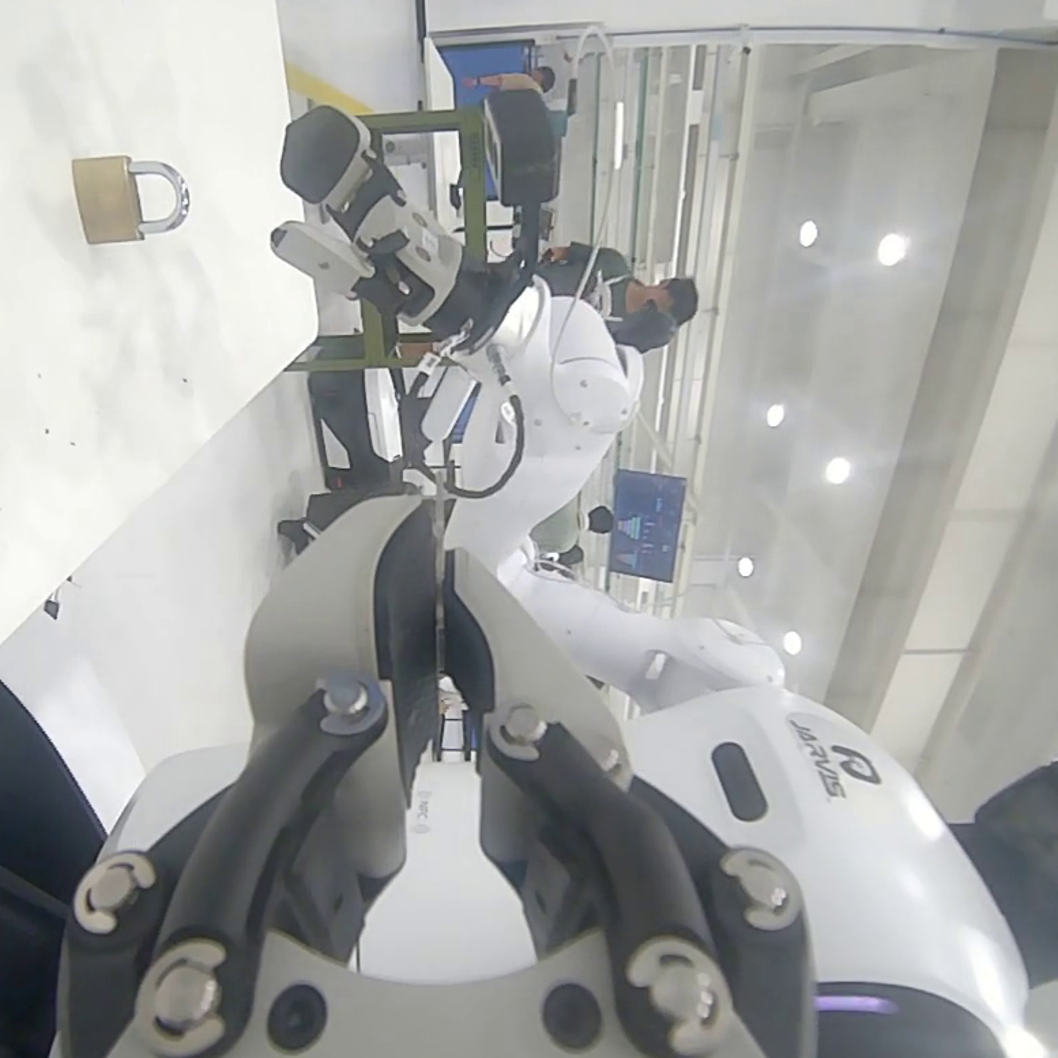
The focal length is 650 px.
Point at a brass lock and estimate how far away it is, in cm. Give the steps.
Position in the image: (108, 199)
Endpoints: (129, 158), (135, 240)
Span in the image = sqrt((135 - 129)**2 + (240 - 158)**2) = 82 px
Physical span ~ 4.3 cm
Distance = focal length * physical span / span in the image = 650 * 4.3 / 82 = 34.1 cm
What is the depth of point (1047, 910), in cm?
42.6
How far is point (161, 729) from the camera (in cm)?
158.8
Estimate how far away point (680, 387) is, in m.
5.636
